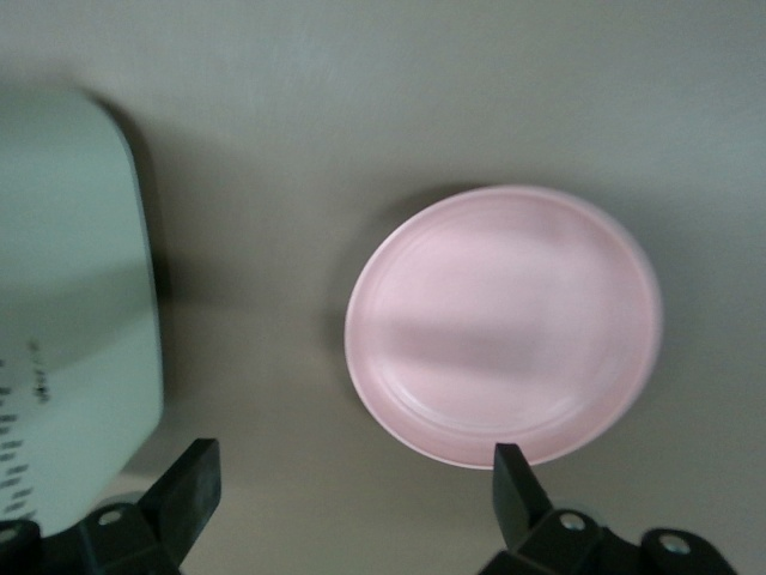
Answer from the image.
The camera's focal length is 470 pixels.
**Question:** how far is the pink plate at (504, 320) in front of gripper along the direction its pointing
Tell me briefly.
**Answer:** 15.5 cm along the approach axis.

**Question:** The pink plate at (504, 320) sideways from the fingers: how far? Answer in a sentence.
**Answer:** That's 9.0 cm right.

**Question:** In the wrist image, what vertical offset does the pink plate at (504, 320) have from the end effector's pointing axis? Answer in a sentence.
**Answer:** It's 3.0 cm up.

